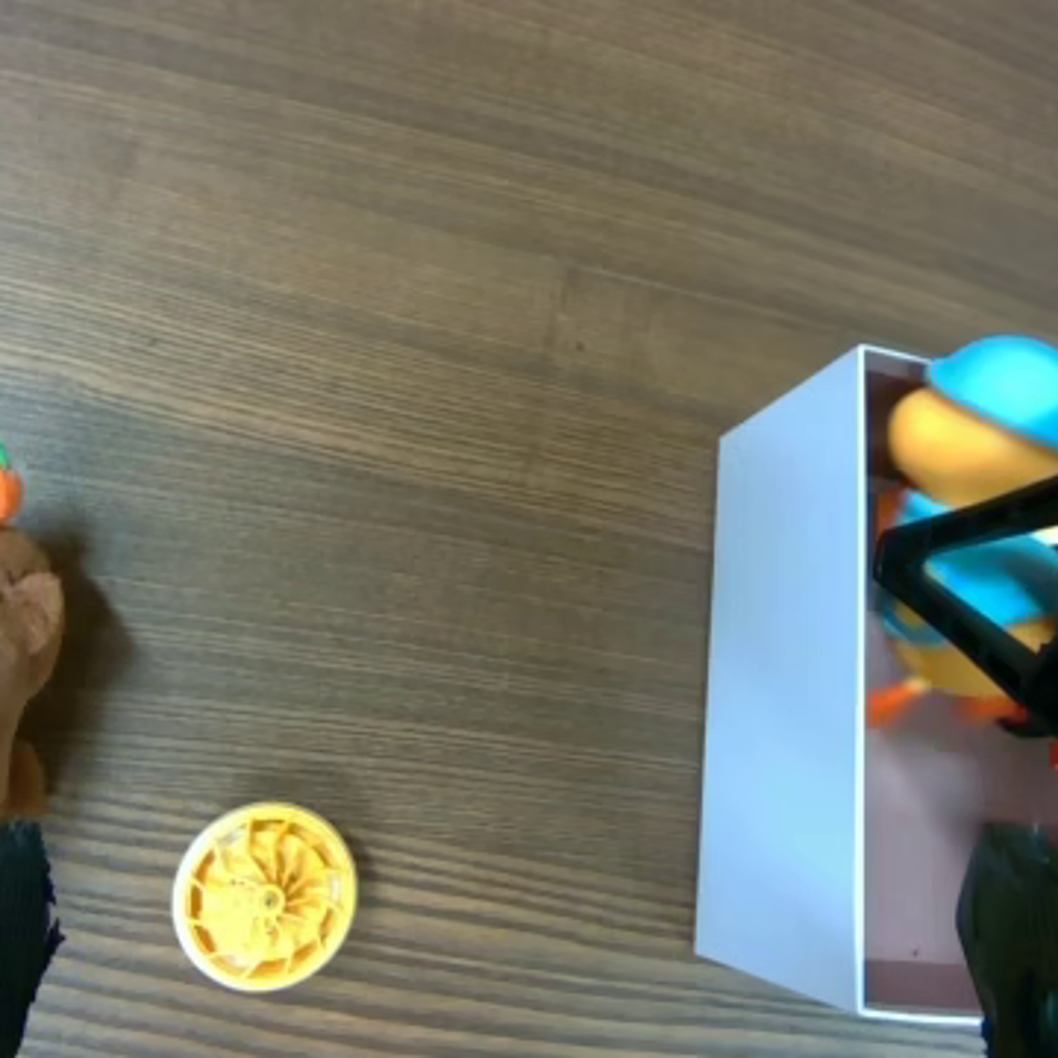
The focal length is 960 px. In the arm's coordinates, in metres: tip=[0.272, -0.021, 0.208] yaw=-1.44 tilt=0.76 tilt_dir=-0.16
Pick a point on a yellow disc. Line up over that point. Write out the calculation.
Yellow disc: at (263, 900)
Spot straight below the gripper: (319, 812)
Offset right in the image ≈ -0.016 m
Offset up in the image ≈ -0.023 m
Image right, in the arm's axes = (cos(yaw), sin(yaw)) = (cos(-1.44), sin(-1.44)) = (0.130, -0.991)
Image up, in the arm's axes = (-sin(yaw), cos(yaw)) = (0.991, 0.130)
Move = offset right × image right + offset up × image up = -0.016 × (0.130, -0.991) + (-0.023) × (0.991, 0.130) = (-0.025, 0.013) m
New position = tip + move = (0.272, -0.021) + (-0.025, 0.013) = (0.247, -0.008) m
Distance to move = √((-0.025)² + 0.013²) = 0.028 m
Lined up before moving (within 0.02 m)? 0.028 ≥ 0.02, so no
